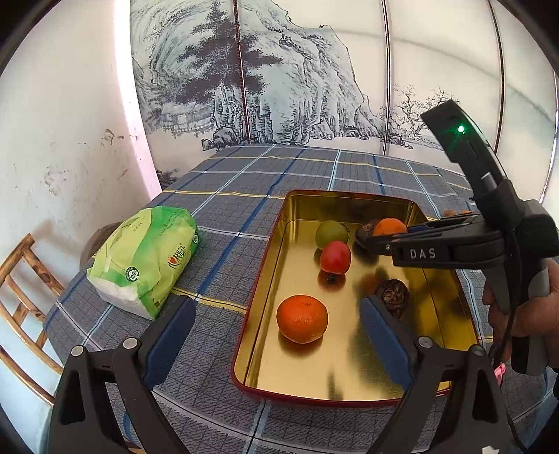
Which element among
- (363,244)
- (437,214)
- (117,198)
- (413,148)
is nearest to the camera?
(363,244)

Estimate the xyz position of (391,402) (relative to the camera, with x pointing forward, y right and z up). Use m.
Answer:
(0.083, 0.064, -0.094)

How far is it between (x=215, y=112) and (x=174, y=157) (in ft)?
0.948

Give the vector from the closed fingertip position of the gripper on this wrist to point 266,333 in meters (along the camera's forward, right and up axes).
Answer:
(0.045, -0.010, -0.049)

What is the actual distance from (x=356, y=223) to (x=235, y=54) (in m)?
0.693

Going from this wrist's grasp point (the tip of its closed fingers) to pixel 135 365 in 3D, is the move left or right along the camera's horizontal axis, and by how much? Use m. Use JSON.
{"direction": "left", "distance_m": 0.049}

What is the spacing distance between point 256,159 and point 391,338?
543 millimetres

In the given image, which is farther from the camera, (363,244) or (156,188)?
(156,188)

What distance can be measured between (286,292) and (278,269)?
0.103ft

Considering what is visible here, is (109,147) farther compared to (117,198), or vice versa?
(117,198)

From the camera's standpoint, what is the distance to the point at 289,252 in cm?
25.5

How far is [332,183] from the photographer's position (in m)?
0.405

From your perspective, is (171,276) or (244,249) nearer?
(171,276)

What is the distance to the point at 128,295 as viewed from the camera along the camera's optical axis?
16.5cm

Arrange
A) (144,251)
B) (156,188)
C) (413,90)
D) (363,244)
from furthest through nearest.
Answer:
(156,188), (413,90), (363,244), (144,251)

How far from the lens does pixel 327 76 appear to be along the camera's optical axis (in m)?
0.544

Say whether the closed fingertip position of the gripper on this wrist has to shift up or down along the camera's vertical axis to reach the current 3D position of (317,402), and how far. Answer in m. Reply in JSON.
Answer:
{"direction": "down", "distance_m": 0.054}

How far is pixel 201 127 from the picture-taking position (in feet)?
2.366

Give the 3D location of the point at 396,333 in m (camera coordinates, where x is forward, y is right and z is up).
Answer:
(0.071, 0.048, -0.039)

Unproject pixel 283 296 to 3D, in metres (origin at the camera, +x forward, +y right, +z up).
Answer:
(0.207, 0.005, -0.058)

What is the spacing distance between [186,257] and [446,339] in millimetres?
287

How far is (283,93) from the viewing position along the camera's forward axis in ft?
1.990

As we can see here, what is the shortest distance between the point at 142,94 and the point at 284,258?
37.09 inches

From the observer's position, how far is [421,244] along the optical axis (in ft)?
0.358

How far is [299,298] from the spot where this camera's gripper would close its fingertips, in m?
0.040

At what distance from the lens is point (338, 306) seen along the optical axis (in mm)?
194

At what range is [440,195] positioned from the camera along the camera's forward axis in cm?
36.2
